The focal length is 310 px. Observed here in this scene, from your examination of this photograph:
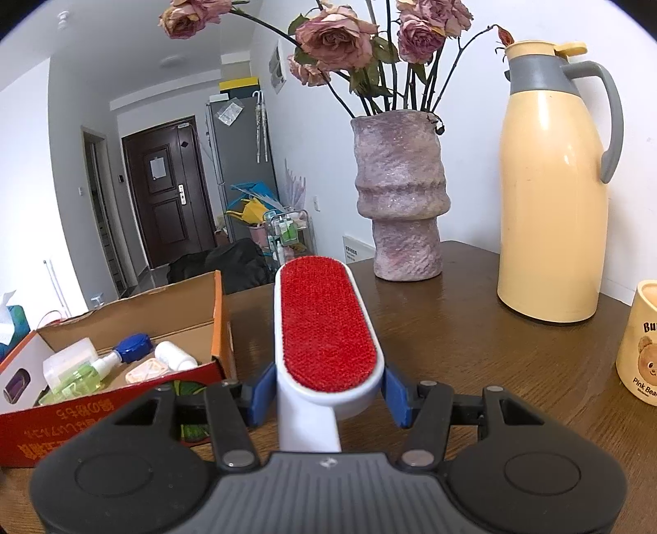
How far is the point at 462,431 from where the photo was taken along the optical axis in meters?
0.179

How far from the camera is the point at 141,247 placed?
3936 millimetres

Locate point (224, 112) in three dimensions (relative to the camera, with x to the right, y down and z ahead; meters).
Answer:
(-0.989, -1.724, 2.359)

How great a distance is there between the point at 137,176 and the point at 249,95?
2.394 meters

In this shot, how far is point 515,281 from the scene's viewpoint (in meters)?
0.302

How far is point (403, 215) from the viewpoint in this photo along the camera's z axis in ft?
1.254

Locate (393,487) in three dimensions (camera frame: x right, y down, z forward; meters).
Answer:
(0.012, 0.036, 0.048)

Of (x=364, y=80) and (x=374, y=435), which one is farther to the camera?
(x=364, y=80)

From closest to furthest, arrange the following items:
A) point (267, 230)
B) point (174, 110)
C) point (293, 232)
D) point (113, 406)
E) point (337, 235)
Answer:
point (113, 406)
point (337, 235)
point (293, 232)
point (267, 230)
point (174, 110)

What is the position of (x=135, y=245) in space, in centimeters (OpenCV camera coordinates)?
(-280.3, -74.6, 372.2)

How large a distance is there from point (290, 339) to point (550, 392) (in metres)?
0.212

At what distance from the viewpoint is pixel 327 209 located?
1610 mm

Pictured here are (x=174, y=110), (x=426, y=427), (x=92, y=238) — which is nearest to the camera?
(x=426, y=427)

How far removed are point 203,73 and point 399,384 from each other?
15.714ft

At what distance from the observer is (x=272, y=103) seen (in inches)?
84.61

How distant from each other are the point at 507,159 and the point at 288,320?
0.290 m

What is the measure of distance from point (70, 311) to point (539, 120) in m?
3.124

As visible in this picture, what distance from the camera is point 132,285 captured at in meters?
3.327

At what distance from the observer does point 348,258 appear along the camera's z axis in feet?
4.709

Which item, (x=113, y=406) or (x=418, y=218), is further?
(x=418, y=218)

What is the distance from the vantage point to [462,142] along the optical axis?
0.586 meters

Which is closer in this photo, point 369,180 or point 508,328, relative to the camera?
point 508,328

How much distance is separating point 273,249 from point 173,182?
302.5 cm
